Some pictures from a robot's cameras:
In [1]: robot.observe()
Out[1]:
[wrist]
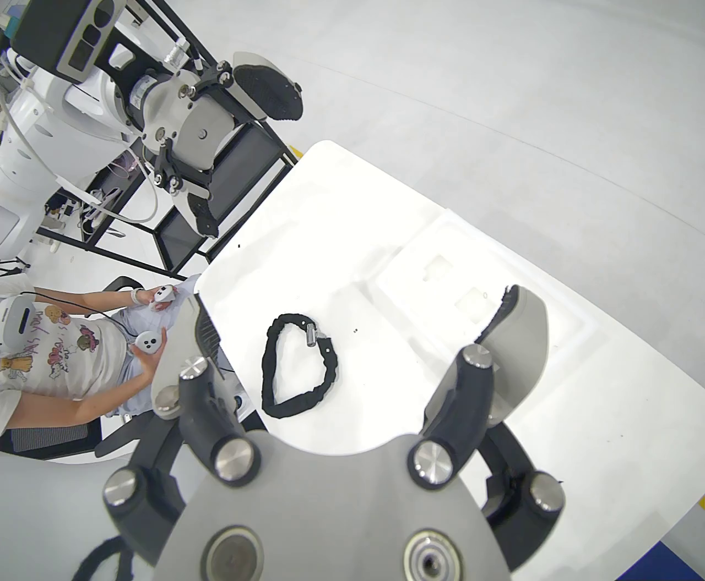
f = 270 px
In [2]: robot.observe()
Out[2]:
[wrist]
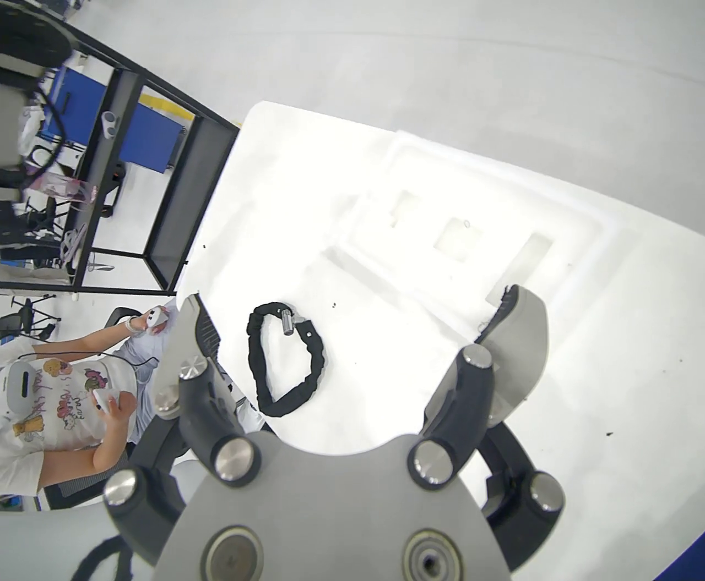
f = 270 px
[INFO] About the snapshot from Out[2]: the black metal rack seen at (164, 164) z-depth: 1.772m.
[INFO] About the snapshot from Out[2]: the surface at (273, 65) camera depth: 1.385m.
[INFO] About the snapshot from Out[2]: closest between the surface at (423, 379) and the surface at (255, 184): The surface at (423, 379).
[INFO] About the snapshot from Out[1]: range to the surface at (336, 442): 0.494m.
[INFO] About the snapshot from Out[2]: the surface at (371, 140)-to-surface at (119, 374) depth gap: 0.369m.
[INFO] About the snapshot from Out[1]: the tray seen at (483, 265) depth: 0.452m.
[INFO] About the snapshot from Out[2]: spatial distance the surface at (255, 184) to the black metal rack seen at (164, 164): 1.661m.
